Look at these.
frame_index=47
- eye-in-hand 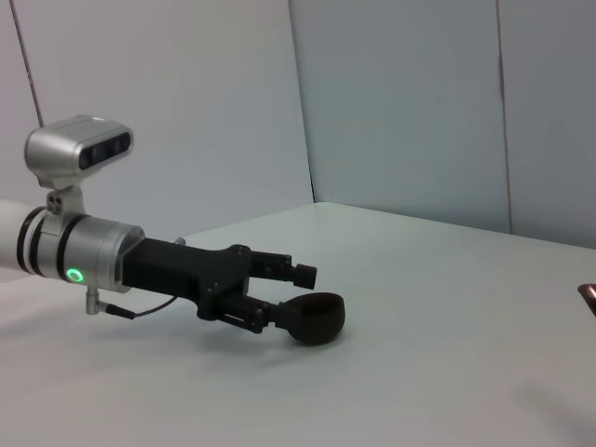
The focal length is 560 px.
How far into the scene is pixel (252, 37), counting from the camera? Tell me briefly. Depth: 90.3 cm.
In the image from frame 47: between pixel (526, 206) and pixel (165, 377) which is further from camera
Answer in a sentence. Pixel (526, 206), it's more distant.
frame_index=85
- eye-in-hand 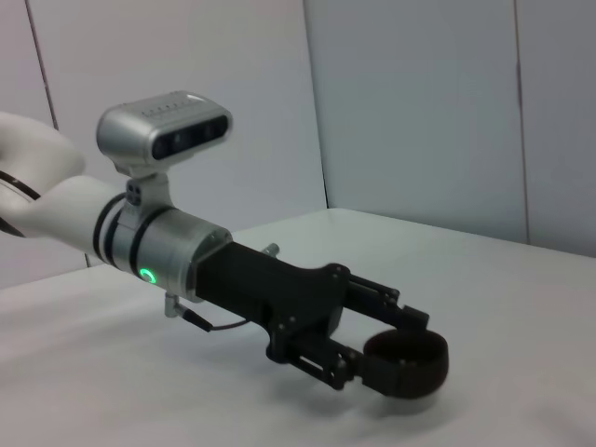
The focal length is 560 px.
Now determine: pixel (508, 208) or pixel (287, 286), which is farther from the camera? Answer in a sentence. Pixel (508, 208) sits farther back.
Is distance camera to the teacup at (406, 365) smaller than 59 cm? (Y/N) Y
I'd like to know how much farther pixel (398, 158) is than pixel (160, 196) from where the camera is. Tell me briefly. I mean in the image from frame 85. Just about 43.9 cm.
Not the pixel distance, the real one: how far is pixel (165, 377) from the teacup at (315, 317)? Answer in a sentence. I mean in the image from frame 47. I get 12.3 cm.
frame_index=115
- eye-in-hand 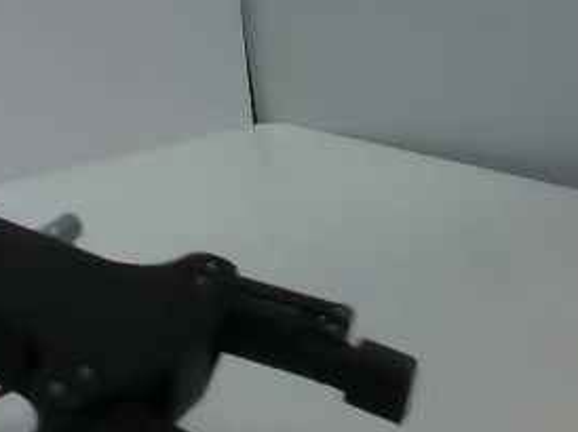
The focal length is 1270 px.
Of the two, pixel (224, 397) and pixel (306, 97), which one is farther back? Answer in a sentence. Pixel (306, 97) lies farther out.
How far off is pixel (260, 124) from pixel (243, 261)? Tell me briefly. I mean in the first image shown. Roughly 52.3 cm.
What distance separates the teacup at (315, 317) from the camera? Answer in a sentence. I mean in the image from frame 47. It's about 43.8 cm away.
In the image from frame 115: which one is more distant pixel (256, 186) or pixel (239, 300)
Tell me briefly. Pixel (256, 186), I'd say.
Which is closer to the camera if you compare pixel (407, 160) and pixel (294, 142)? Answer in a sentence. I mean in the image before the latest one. Pixel (407, 160) is nearer.
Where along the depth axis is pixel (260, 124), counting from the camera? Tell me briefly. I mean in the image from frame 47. Depth: 93.6 cm.
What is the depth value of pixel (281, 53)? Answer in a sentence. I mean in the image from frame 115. I'd estimate 96.1 cm.
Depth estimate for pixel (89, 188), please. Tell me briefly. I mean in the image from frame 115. Estimated at 85.6 cm.
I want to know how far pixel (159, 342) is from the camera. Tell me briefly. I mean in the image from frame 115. Approximately 33.9 cm.
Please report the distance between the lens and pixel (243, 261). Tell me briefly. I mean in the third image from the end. Somewhere near 45.2 cm.
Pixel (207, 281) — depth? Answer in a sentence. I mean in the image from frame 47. It's 42.8 cm away.
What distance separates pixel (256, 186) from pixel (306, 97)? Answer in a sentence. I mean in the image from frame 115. It's about 15.1 cm.
